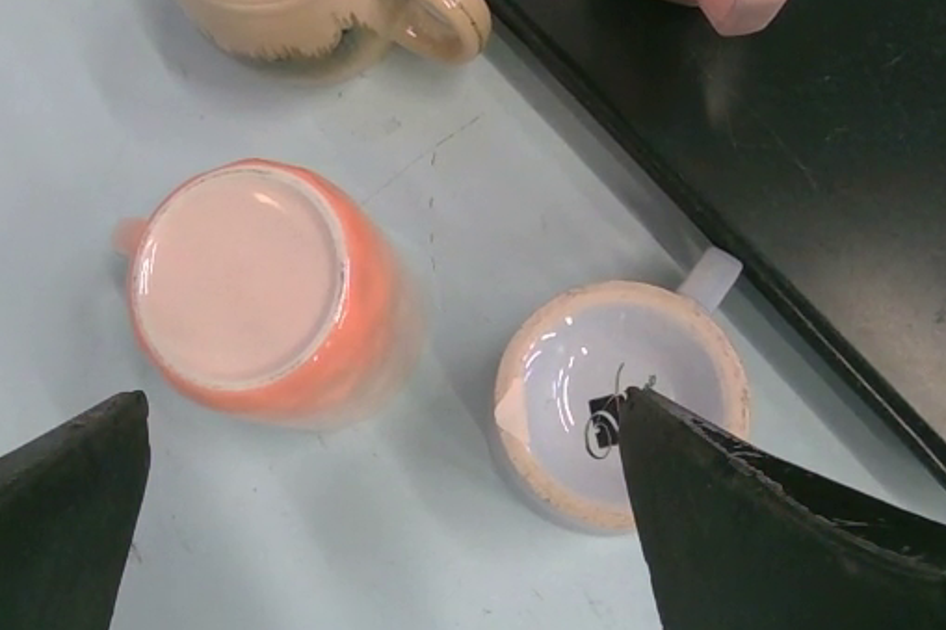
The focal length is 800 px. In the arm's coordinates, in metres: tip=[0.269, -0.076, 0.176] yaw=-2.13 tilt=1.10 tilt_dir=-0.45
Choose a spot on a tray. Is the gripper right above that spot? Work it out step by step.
Tray: at (909, 147)
Where the gripper would land: (486, 447)
Error right in the picture: about 0.162 m
Error up in the picture: about 0.106 m
Picture right, in the arm's axes = (cos(yaw), sin(yaw)) = (cos(-2.13), sin(-2.13)) = (-0.531, -0.848)
Picture up, in the arm's axes = (-sin(yaw), cos(yaw)) = (0.848, -0.531)
Move = error right * picture right + error up * picture up = 0.162 * (-0.531, -0.848) + 0.106 * (0.848, -0.531) = (0.004, -0.194) m
New position = tip + move = (0.269, -0.076) + (0.004, -0.194) = (0.273, -0.270) m
Distance to move = sqrt(0.004^2 + (-0.194)^2) = 0.194 m
Lined up (within 0.02 m)? 0.194 >= 0.02, so no
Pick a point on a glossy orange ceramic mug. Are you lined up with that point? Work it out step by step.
Glossy orange ceramic mug: at (274, 305)
Where the gripper would land: (486, 447)
Error right in the picture: about -0.053 m
Error up in the picture: about 0.039 m
Picture right, in the arm's axes = (cos(yaw), sin(yaw)) = (cos(-2.13), sin(-2.13)) = (-0.531, -0.848)
Picture up, in the arm's axes = (-sin(yaw), cos(yaw)) = (0.848, -0.531)
Move = error right * picture right + error up * picture up = -0.053 * (-0.531, -0.848) + 0.039 * (0.848, -0.531) = (0.061, 0.024) m
New position = tip + move = (0.269, -0.076) + (0.061, 0.024) = (0.330, -0.052) m
Distance to move = sqrt(0.061^2 + 0.024^2) = 0.066 m
Lined up (within 0.02 m)? 0.066 >= 0.02, so no
